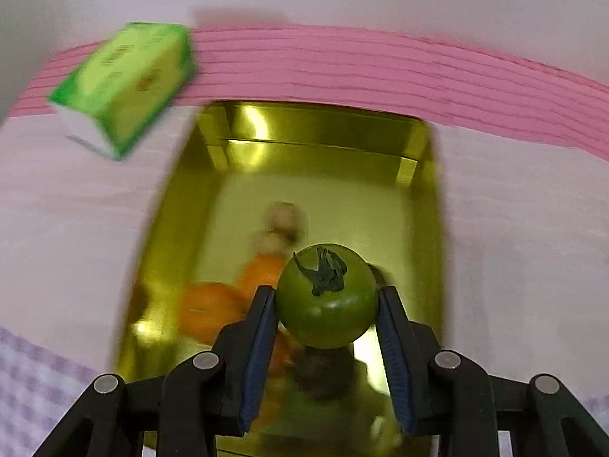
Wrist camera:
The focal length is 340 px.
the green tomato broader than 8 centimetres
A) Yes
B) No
B) No
